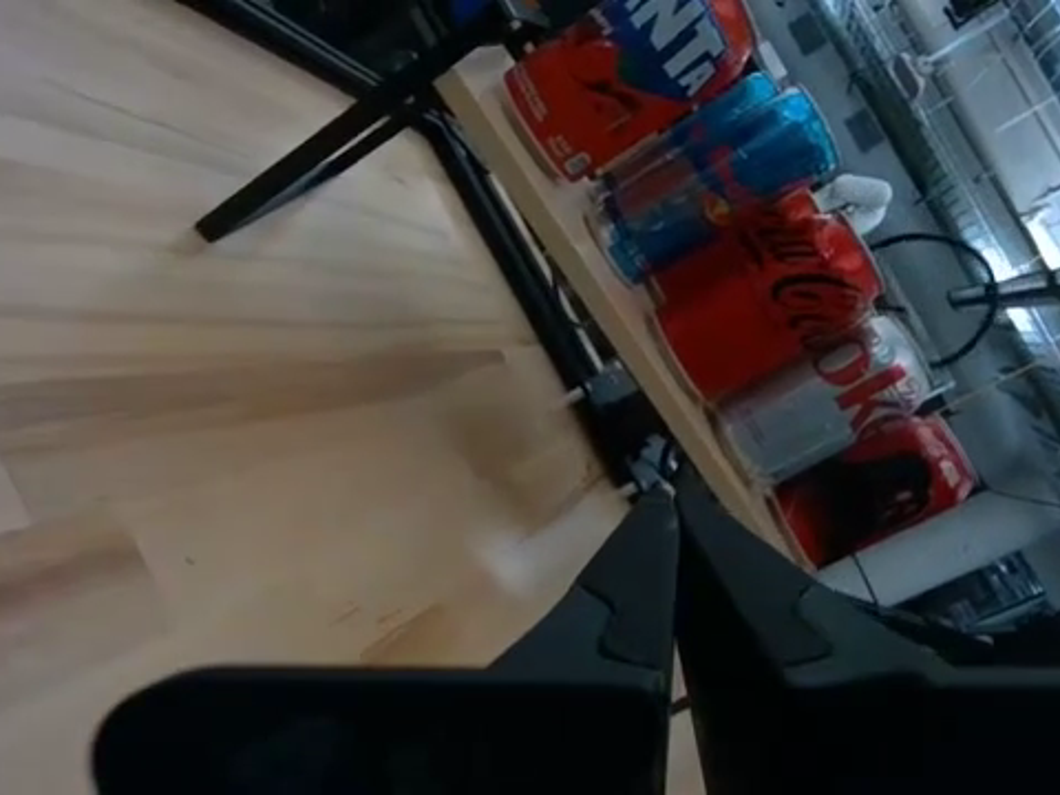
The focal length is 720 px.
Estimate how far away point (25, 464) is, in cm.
21.4
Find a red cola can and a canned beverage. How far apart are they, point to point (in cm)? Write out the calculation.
Red cola can: pixel (902, 475), depth ~ 44.4 cm
Canned beverage: pixel (793, 420), depth ~ 41.7 cm
Difference across the image ~ 8.3 cm
Depth difference = 44.4 - 41.7 = 2.7 cm
Straight-line distance = sqrt(difference across the image**2 + depth difference**2) = sqrt(8.3**2 + 2.7**2) = 8.7 cm
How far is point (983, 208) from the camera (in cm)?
299.3
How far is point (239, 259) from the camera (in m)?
0.358
